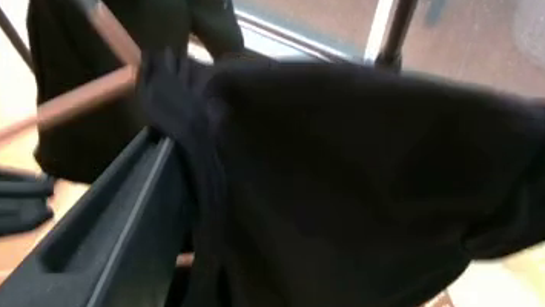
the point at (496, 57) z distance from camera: 123.4 cm
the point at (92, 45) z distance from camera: 49.6 cm
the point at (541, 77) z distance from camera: 121.3 cm
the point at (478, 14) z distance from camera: 115.2 cm
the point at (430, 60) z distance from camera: 137.1 cm
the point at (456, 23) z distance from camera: 121.0 cm
